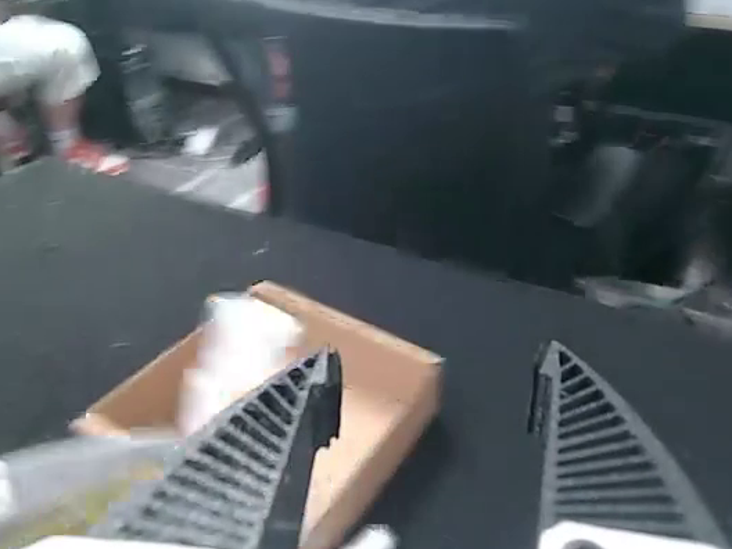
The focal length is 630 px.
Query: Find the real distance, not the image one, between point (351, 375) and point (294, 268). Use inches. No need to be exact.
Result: ~5 inches
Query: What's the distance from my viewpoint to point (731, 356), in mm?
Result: ~430 millimetres
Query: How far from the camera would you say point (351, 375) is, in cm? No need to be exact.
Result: ~43 centimetres
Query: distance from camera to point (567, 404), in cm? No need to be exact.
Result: ~10 centimetres
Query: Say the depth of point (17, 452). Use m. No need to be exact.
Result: ~0.40 metres
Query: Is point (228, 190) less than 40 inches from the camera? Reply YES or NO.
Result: NO
